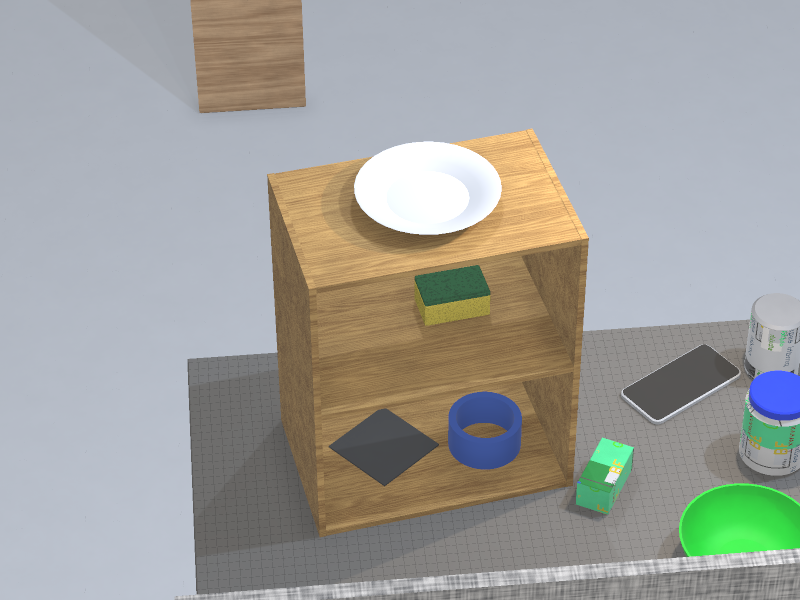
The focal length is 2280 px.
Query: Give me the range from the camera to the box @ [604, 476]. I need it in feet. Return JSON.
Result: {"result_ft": 9.5}
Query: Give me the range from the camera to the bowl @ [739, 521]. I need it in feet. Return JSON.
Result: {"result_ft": 9.4}
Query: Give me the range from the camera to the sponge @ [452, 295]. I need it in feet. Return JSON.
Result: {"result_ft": 9.3}
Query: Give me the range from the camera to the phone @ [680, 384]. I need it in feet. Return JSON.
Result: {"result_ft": 10.1}
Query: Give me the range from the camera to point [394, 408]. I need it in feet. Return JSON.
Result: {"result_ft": 10.0}
